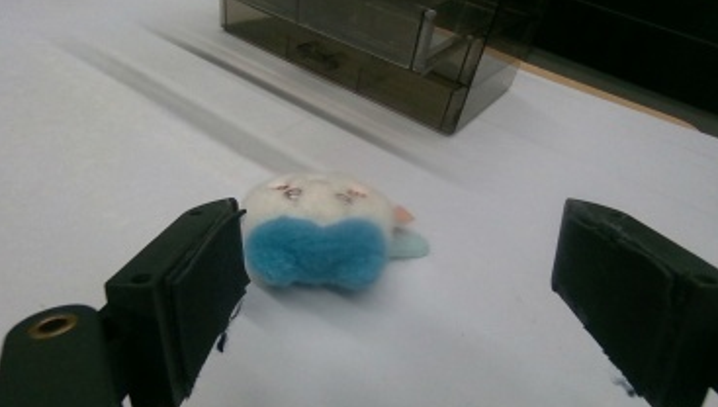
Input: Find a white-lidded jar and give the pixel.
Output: I can't see the white-lidded jar here.
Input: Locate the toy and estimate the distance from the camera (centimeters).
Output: (317,233), 15.9 centimeters
